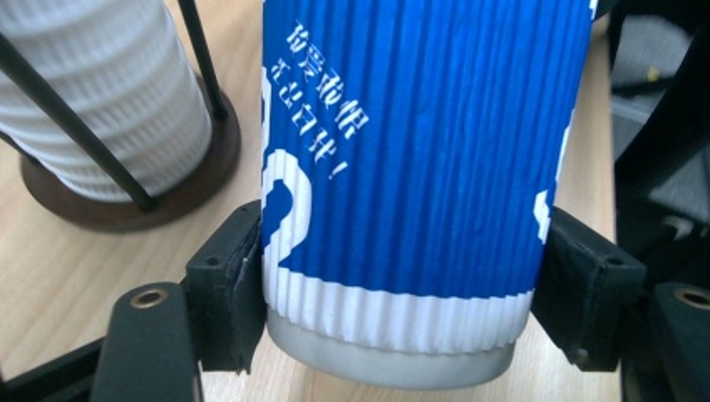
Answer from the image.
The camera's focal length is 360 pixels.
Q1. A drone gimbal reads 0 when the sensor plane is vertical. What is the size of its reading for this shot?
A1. 61°

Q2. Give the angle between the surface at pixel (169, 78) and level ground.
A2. 90°

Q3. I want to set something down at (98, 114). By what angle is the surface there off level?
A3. 87°

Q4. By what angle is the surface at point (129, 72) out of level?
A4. 87°

